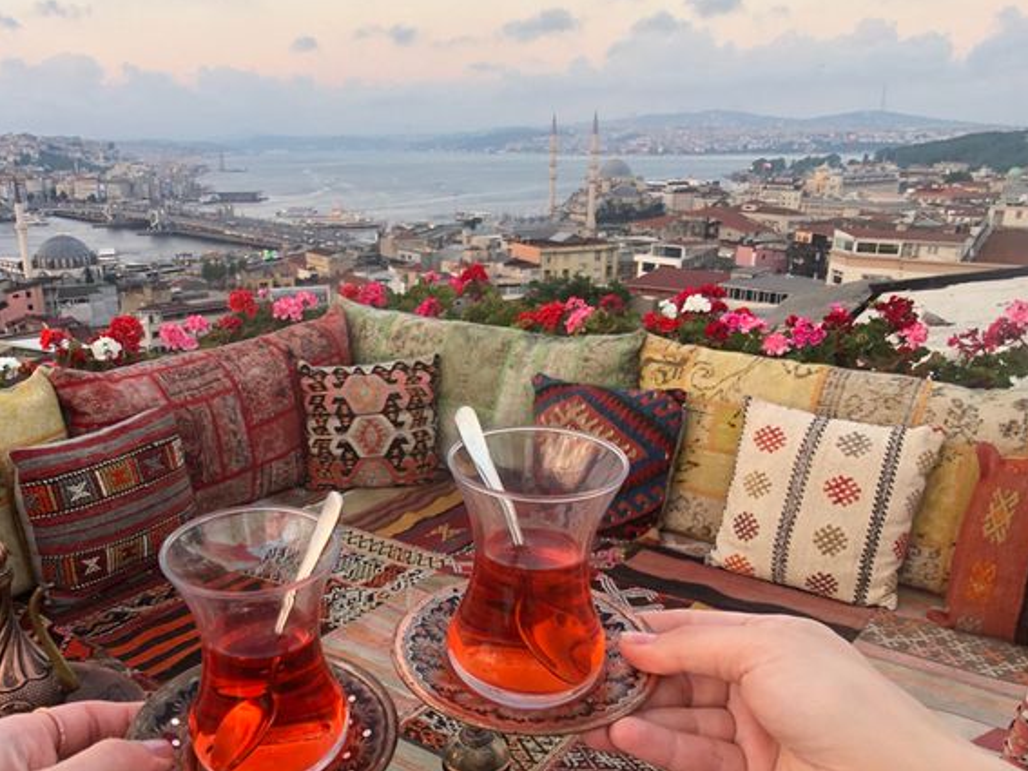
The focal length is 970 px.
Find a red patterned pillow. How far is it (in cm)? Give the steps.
Location: (218, 407)
Edge pixels: (66, 414), (345, 360)
Size in pixels = √((345 - 66)² + (414 - 360)²) = 284 px
Real size ≈ 79.0 cm
Distance from the camera = focal length · real size / size in pixels = 970 · 79.0 / 284 = 269.8 cm
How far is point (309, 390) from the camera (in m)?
2.88
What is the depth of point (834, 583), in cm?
216.2
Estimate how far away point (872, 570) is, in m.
2.11
